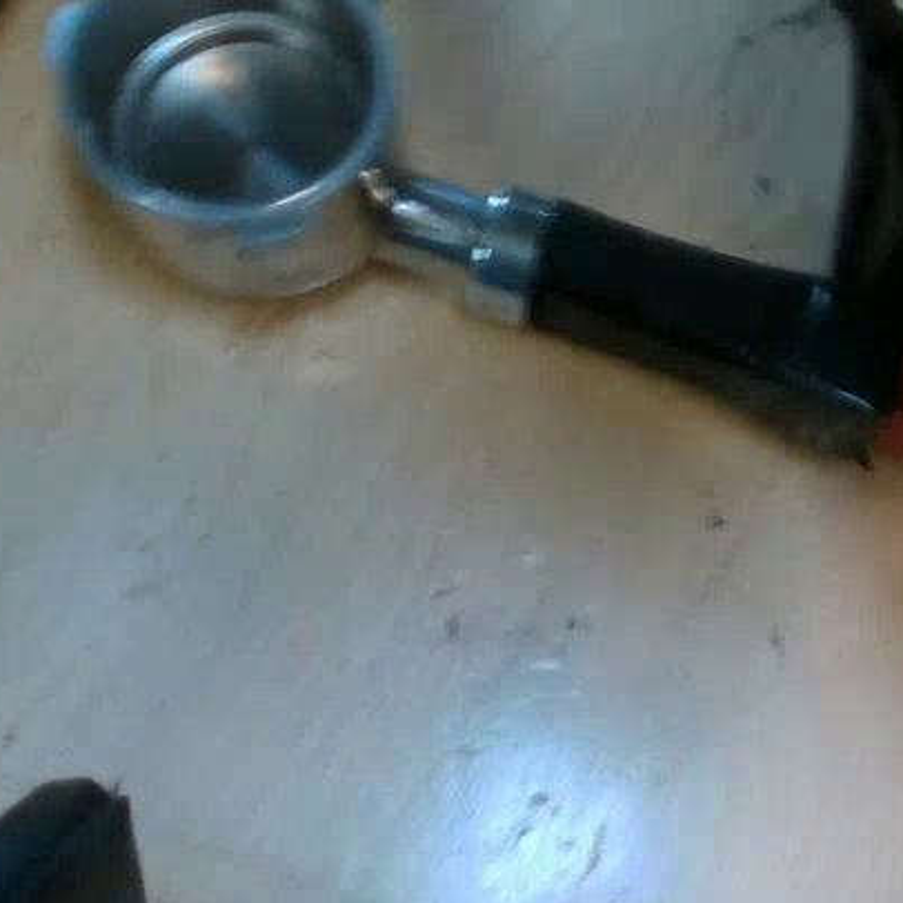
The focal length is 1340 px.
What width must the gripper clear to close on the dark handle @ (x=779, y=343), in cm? About 2.4 cm
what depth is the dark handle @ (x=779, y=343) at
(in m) About 0.250 m
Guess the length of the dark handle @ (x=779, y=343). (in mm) About 71 mm
